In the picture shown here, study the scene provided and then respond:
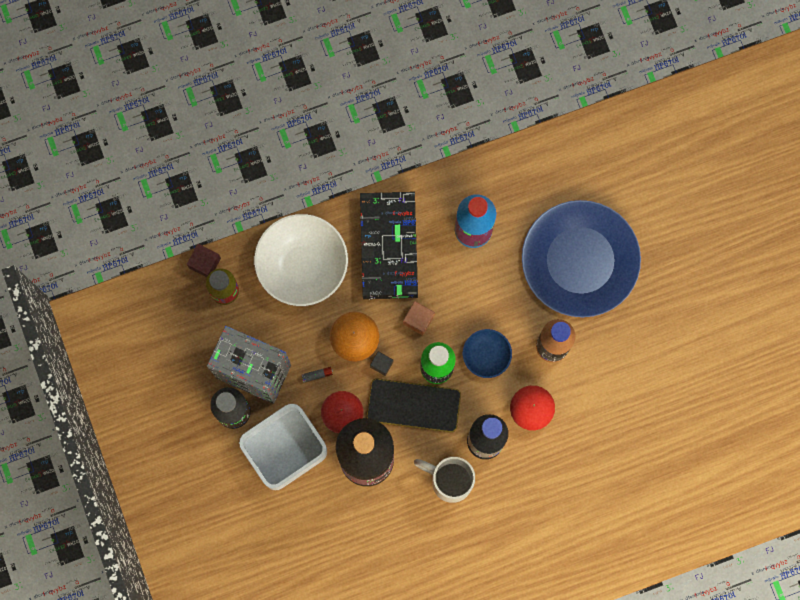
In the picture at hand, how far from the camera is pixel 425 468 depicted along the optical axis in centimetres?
309.5

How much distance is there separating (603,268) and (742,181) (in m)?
0.277

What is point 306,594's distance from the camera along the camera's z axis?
121.79 inches

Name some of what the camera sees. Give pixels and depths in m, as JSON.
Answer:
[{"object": "bottle", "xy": [230, 408], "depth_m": 2.997}, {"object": "plate", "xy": [581, 258], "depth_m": 3.179}]

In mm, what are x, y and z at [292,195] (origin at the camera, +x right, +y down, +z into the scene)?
(-231, -225, 4135)

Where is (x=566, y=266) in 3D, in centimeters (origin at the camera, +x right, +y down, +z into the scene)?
(27.5, -5.5, 317.7)

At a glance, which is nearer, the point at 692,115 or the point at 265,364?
the point at 265,364

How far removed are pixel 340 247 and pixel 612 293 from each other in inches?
17.83

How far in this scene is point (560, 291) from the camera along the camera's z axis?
10.390ft

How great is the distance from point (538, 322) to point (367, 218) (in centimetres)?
32.9

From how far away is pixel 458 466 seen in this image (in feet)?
10.247

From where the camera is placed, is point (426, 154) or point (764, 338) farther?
point (426, 154)

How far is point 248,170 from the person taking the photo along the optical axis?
4.144 metres

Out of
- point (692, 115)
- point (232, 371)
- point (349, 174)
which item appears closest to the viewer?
point (232, 371)

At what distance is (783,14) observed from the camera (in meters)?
4.203

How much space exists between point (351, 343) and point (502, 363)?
0.837 ft

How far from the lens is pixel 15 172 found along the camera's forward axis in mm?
4142

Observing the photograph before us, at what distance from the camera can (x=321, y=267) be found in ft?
10.419
